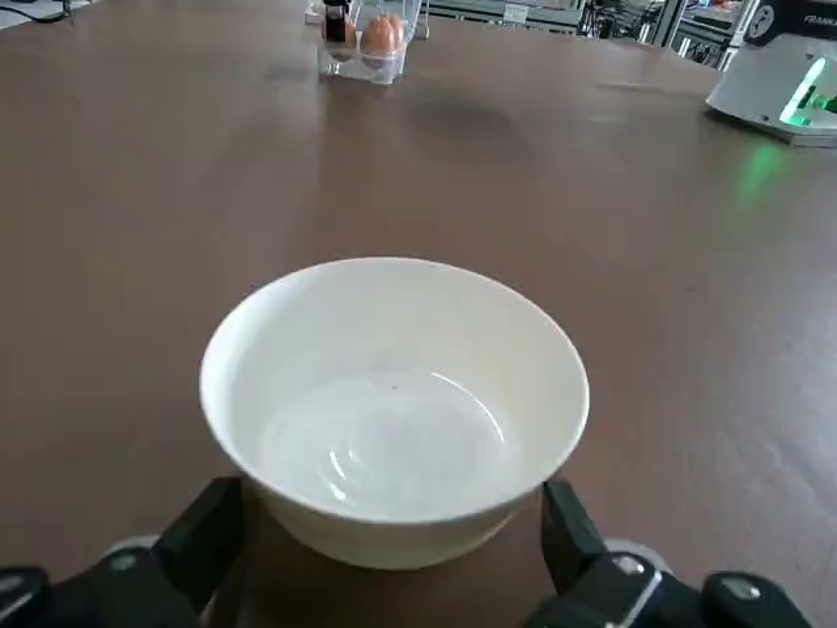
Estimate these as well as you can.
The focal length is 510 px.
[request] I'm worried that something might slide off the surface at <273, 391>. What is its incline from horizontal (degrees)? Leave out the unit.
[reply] 67
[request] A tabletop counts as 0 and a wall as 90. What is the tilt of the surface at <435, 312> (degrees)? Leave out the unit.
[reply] 67
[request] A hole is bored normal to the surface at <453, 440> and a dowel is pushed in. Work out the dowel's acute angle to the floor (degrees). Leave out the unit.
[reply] 80
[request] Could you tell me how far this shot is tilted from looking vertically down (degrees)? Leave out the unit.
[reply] 53
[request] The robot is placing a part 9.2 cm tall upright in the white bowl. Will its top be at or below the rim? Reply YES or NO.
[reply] NO
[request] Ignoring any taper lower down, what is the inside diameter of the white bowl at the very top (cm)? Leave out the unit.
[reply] 10.4
